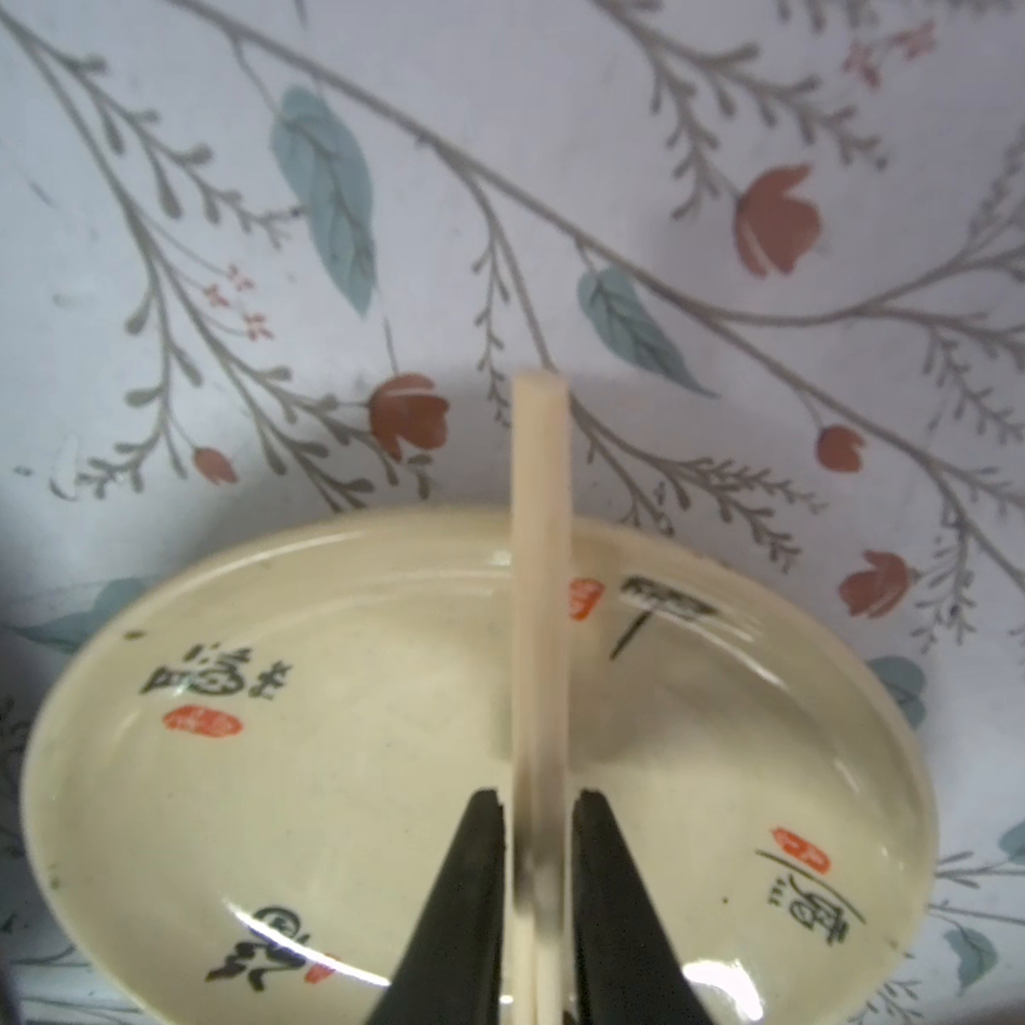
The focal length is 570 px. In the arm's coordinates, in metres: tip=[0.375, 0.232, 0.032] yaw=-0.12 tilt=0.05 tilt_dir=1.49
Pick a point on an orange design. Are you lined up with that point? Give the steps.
Orange design: pixel (798, 848)
Spot straight below the gripper: (542, 829)
Offset right in the image ≈ 0.047 m
Offset up in the image ≈ -0.012 m
Image right, in the arm's axes = (cos(yaw), sin(yaw)) = (cos(-0.12), sin(-0.12)) = (0.993, -0.120)
Image up, in the arm's axes = (-sin(yaw), cos(yaw)) = (0.120, 0.993)
Move = offset right * image right + offset up * image up = 0.047 * (0.993, -0.120) + (-0.012) * (0.120, 0.993) = (0.045, -0.018) m
Target = tip + move = (0.375, 0.232) + (0.045, -0.018) = (0.420, 0.214) m
Distance to move = sqrt(0.045^2 + (-0.018)^2) = 0.048 m
Lined up (within 0.02 m)? 0.048 >= 0.02, so no
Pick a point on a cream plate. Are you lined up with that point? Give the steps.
Cream plate: pixel (274, 728)
Spot straight below the gripper: (542, 829)
Offset right in the image ≈ -0.047 m
Offset up in the image ≈ 0.009 m
Image right, in the arm's axes = (cos(yaw), sin(yaw)) = (cos(-0.12), sin(-0.12)) = (0.993, -0.120)
Image up, in the arm's axes = (-sin(yaw), cos(yaw)) = (0.120, 0.993)
Move = offset right * image right + offset up * image up = -0.047 * (0.993, -0.120) + 0.009 * (0.120, 0.993) = (-0.046, 0.015) m
Target = tip + move = (0.375, 0.232) + (-0.046, 0.015) = (0.329, 0.247) m
Distance to move = sqrt((-0.046)^2 + 0.015^2) = 0.048 m
Lined up (within 0.02 m)? 0.048 >= 0.02, so no
